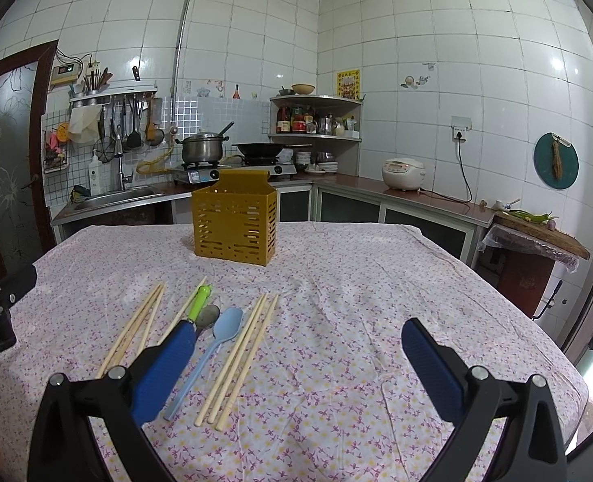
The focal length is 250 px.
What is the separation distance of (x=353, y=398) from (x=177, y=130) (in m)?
1.75

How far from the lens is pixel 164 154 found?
141.9cm

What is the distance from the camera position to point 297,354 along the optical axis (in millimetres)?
260

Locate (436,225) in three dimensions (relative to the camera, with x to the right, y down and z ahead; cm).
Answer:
(66.9, -7.9, 106.6)

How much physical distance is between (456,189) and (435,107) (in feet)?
1.93

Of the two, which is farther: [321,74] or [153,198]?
[321,74]

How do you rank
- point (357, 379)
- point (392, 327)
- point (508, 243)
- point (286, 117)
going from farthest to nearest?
point (286, 117) → point (508, 243) → point (392, 327) → point (357, 379)

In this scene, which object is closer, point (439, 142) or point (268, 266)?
point (268, 266)

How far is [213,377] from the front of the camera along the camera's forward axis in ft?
0.71

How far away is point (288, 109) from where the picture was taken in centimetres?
185.8

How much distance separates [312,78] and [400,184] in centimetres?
145.1

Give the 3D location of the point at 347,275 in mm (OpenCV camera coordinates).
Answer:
(90, 61, 432)

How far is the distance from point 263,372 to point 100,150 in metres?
1.62

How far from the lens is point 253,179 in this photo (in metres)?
0.49

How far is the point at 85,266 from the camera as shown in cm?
38.1

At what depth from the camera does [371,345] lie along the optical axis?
27.2cm

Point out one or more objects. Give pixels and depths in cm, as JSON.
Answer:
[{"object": "light blue spoon", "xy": [211, 348], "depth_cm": 25.4}, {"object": "pink floral cloth", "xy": [337, 289], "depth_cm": 38.9}, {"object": "rice cooker", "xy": [403, 174], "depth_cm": 134.7}, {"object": "green-handled utensil", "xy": [200, 301], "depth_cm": 32.4}, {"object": "yellow slotted utensil holder", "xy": [234, 220], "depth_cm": 44.1}]

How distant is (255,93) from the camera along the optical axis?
1733 mm
